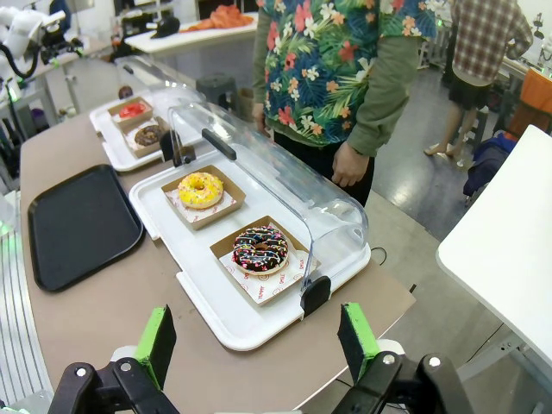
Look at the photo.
Query: Could you estimate how far pixel 403,238 is from the camera in millimetres? Number only.
Result: 1671
Query: please estimate depth for pixel 541,236
(in millimetres) Number only.
Result: 570
Query: What's the 3D distance pixel 403,238 to pixel 448,335 in millimetres? Number only.
Result: 620
Query: Of pixel 318,202 and pixel 24,310, which sits deeper in the scene?
Result: pixel 24,310
Query: how far away is pixel 448,335 from the camera in this shot
(in millimetres) Number only.
Result: 1237
Query: How far from the camera would you say pixel 506,311 is in millimetres? Number only.
Result: 445
Query: How far away does pixel 444,332 sit from the point where this was shot in millimetres? Number only.
Result: 1252
